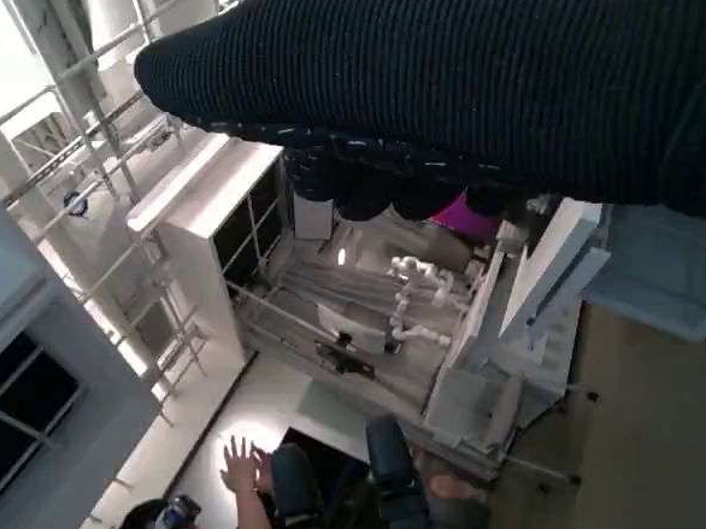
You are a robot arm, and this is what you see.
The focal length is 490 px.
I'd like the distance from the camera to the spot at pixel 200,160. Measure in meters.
3.12
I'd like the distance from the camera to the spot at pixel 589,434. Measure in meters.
2.54
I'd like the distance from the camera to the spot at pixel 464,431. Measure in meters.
3.07
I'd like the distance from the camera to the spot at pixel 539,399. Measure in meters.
3.21
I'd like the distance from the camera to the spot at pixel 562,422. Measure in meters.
3.01
